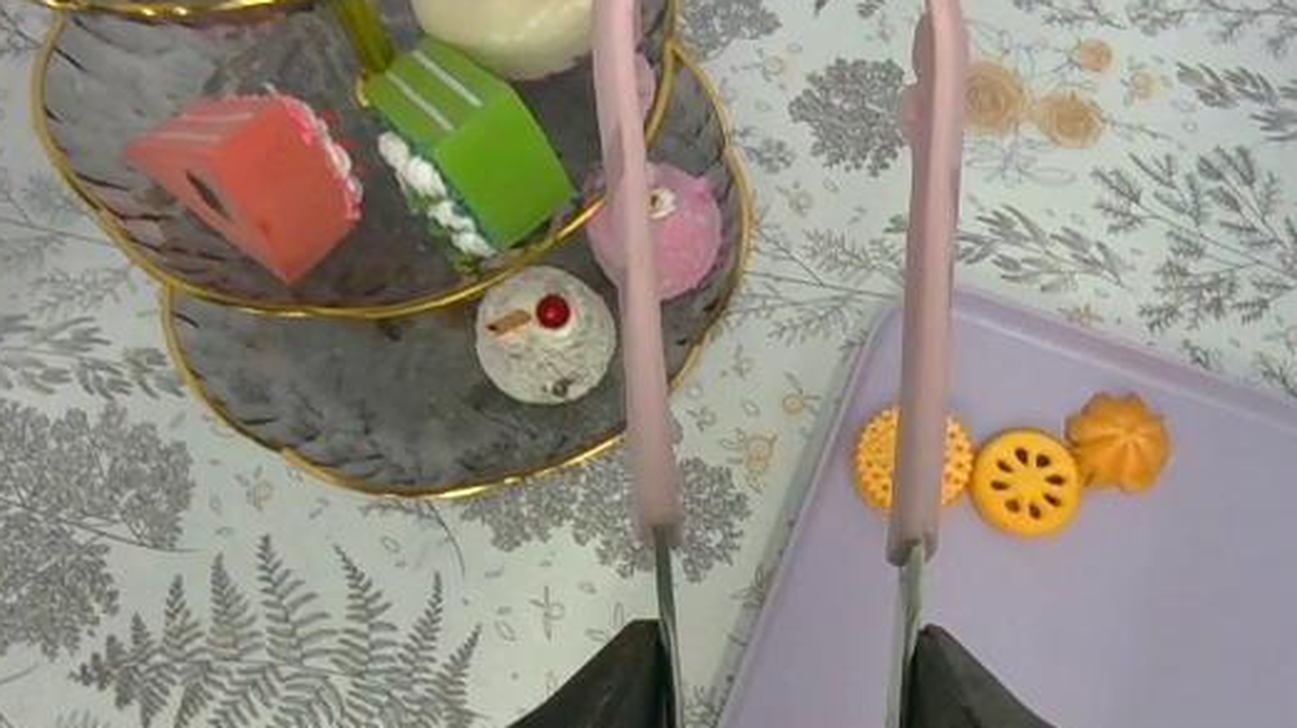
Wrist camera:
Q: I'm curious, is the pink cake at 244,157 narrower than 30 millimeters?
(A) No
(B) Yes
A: (A) No
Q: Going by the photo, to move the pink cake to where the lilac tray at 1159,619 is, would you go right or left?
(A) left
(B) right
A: (B) right
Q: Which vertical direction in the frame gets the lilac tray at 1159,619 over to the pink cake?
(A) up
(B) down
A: (A) up
